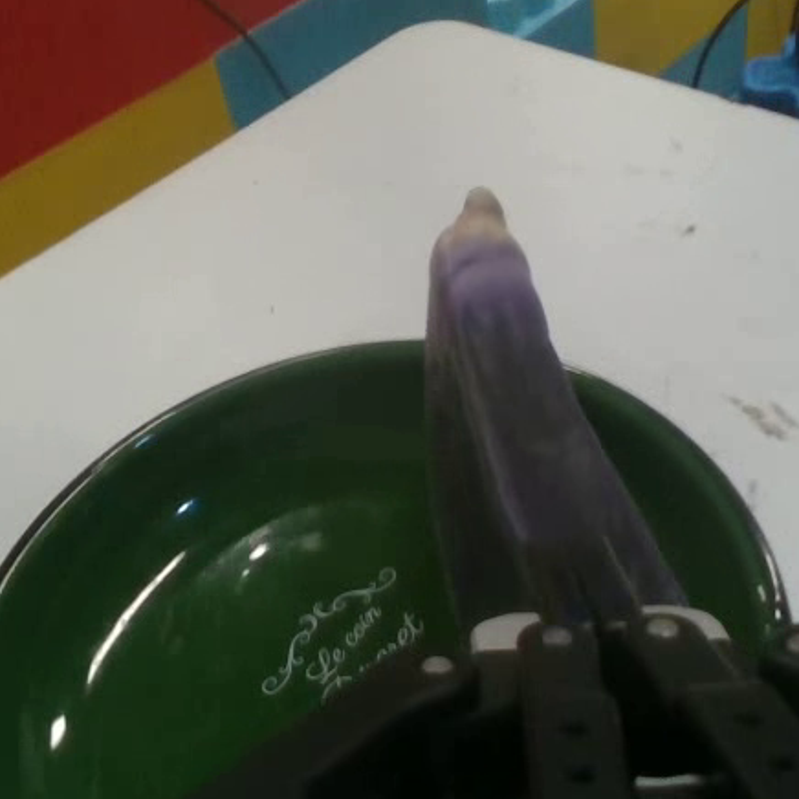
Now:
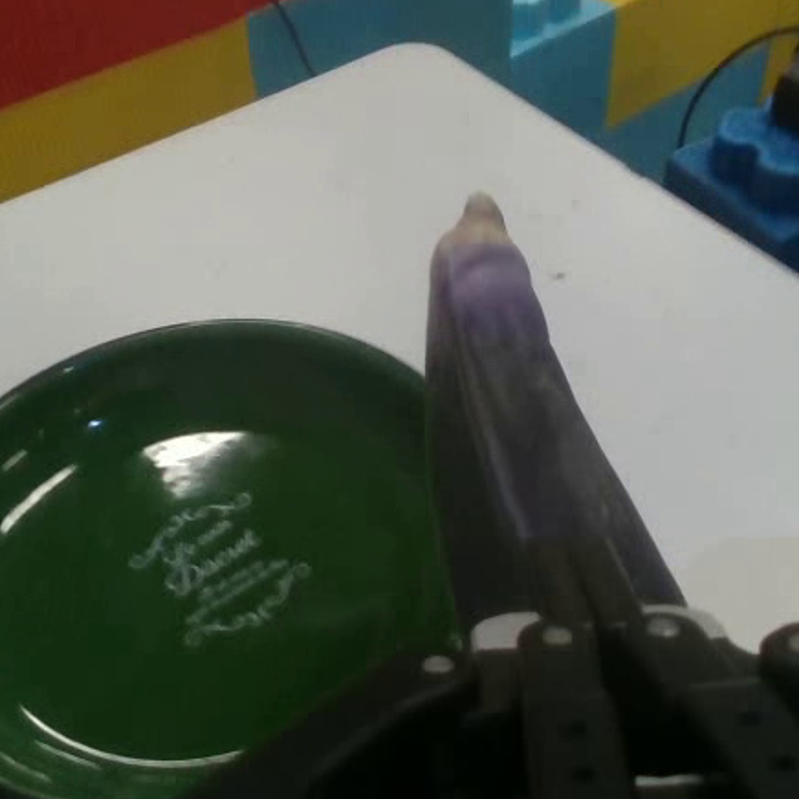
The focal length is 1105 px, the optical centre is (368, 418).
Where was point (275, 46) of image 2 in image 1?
[248, 77]
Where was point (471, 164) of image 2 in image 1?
[537, 133]
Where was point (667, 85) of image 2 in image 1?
[653, 62]
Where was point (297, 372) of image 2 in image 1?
[416, 403]
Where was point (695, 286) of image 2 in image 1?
out of view
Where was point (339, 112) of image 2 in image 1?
[364, 110]
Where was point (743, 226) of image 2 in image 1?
hidden
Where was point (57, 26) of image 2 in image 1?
[13, 95]
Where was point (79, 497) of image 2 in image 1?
[175, 615]
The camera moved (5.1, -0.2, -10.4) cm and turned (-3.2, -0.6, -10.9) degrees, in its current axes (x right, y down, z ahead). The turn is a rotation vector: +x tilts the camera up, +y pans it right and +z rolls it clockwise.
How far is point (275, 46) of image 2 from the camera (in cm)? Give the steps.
Same point in image 1: (248, 77)
Lens distortion: small
Corrected for the turn = (248, 77) rotated by (3.2, 0.6, 10.9) degrees = (331, -7)
Disparity in x = 331 - 275 = 56 px
Pixels from centre = 331 - 368 = -37 px
Depth = (focal length * move right - pixels from centre * move ahead) / disparity = (1105 * 5.1 - (-37) * (-10.4)) / 56 = (5635.5 - 384.8) / 56 = 5250.7 / 56 = 93.8 cm
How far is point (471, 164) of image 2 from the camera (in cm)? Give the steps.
Same point in image 1: (537, 133)
Lens distortion: small
Corrected for the turn = (537, 133) rotated by (3.2, 0.6, 10.9) degrees = (609, 105)
Disparity in x = 609 - 471 = 138 px
Pixels from centre = 609 - 368 = 241 px
Depth = (focal length * move right - pixels from centre * move ahead) / disparity = (1105 * 5.1 - 241 * (-10.4)) / 138 = (5635.5 - (-2506.4)) / 138 = 8141.9 / 138 = 59.0 cm
